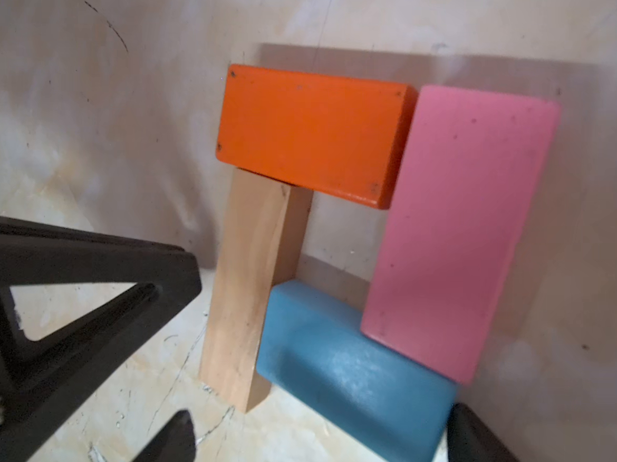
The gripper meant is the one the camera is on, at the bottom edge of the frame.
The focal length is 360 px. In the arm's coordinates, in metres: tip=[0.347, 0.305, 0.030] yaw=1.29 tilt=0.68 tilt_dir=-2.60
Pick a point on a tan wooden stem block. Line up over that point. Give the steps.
Tan wooden stem block: at (249, 295)
Where the gripper would land: (330, 421)
Gap right in the image ~ -0.031 m
Gap up in the image ~ 0.031 m
Image right, in the arm's axes = (cos(yaw), sin(yaw)) = (cos(1.29), sin(1.29)) = (0.277, 0.961)
Image up, in the arm's axes = (-sin(yaw), cos(yaw)) = (-0.961, 0.277)
Move = gap right * image right + gap up * image up = -0.031 * (0.277, 0.961) + 0.031 * (-0.961, 0.277) = (-0.038, -0.021) m
New position = tip + move = (0.347, 0.305) + (-0.038, -0.021) = (0.309, 0.284) m
Length of the move = sqrt((-0.038)**2 + (-0.021)**2) = 0.043 m
Lined up before the move (within 0.02 m)? 0.043 >= 0.02, so no
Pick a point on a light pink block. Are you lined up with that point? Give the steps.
Light pink block: at (462, 229)
Where the gripper would land: (330, 421)
Gap right in the image ~ 0.035 m
Gap up in the image ~ 0.052 m
Image right, in the arm's axes = (cos(yaw), sin(yaw)) = (cos(1.29), sin(1.29)) = (0.277, 0.961)
Image up, in the arm's axes = (-sin(yaw), cos(yaw)) = (-0.961, 0.277)
Move = gap right * image right + gap up * image up = 0.035 * (0.277, 0.961) + 0.052 * (-0.961, 0.277) = (-0.040, 0.048) m
New position = tip + move = (0.347, 0.305) + (-0.040, 0.048) = (0.307, 0.353) m
Length of the move = sqrt((-0.040)**2 + 0.048**2) = 0.062 m
Lined up (within 0.02 m)? 0.062 >= 0.02, so no
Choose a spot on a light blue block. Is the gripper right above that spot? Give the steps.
Light blue block: at (346, 388)
Where the gripper would land: (330, 421)
Gap right in the image ~ 0.005 m
Gap up in the image ~ 0.011 m
Image right, in the arm's axes = (cos(yaw), sin(yaw)) = (cos(1.29), sin(1.29)) = (0.277, 0.961)
Image up, in the arm's axes = (-sin(yaw), cos(yaw)) = (-0.961, 0.277)
Move = gap right * image right + gap up * image up = 0.005 * (0.277, 0.961) + 0.011 * (-0.961, 0.277) = (-0.009, 0.008) m
New position = tip + move = (0.347, 0.305) + (-0.009, 0.008) = (0.338, 0.313) m
Length of the move = sqrt((-0.009)**2 + 0.008**2) = 0.012 m
Lined up (within 0.02 m)? 0.012 < 0.02, so yes
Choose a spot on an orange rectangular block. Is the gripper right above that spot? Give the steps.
Orange rectangular block: at (311, 134)
Where the gripper would land: (330, 421)
Gap right in the image ~ -0.004 m
Gap up in the image ~ 0.076 m
Image right, in the arm's axes = (cos(yaw), sin(yaw)) = (cos(1.29), sin(1.29)) = (0.277, 0.961)
Image up, in the arm's axes = (-sin(yaw), cos(yaw)) = (-0.961, 0.277)
Move = gap right * image right + gap up * image up = -0.004 * (0.277, 0.961) + 0.076 * (-0.961, 0.277) = (-0.074, 0.017) m
New position = tip + move = (0.347, 0.305) + (-0.074, 0.017) = (0.273, 0.322) m
Length of the move = sqrt((-0.074)**2 + 0.017**2) = 0.076 m
Lined up (within 0.02 m)? 0.076 >= 0.02, so no
